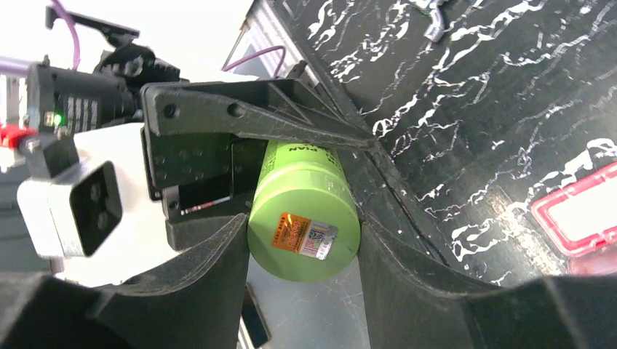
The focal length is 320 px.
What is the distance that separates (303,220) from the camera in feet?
0.440

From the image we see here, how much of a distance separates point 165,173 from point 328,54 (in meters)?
0.479

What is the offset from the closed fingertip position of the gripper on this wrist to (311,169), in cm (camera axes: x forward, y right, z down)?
(-0.4, 0.3, -2.3)

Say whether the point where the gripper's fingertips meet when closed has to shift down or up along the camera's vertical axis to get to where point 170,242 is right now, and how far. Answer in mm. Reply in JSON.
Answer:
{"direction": "down", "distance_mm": 21}

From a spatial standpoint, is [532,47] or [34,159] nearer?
[34,159]

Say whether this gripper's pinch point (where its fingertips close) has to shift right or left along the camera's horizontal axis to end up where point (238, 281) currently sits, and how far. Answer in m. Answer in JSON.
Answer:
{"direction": "left", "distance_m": 0.024}

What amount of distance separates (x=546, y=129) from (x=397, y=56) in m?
0.232

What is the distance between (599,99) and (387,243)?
14.99 inches

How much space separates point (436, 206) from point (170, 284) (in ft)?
1.462

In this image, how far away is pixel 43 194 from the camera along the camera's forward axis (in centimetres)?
14.2

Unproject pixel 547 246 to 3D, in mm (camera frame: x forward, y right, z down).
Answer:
(367, 281, 81)

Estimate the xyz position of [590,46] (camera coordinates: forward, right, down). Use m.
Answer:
(0.339, 0.305, -0.143)

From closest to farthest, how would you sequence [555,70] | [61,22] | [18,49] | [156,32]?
[555,70]
[61,22]
[18,49]
[156,32]

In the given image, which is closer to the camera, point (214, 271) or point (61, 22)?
point (214, 271)

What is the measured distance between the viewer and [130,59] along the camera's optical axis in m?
0.293

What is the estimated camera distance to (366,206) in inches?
21.38

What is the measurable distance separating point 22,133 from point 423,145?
445mm

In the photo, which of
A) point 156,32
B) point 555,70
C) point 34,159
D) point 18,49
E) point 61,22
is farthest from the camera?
point 156,32

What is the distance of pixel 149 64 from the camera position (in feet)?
0.918

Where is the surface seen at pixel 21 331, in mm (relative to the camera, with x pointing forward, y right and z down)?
(34, -31, 16)

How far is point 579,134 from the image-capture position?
1.135 ft

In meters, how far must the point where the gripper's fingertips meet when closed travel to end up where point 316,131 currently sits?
0.052

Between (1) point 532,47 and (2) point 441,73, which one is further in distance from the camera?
(2) point 441,73

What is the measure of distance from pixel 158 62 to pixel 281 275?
0.803 feet

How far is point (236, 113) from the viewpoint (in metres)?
0.175

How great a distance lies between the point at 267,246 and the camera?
13.9 cm

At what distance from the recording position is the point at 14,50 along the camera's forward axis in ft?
1.750
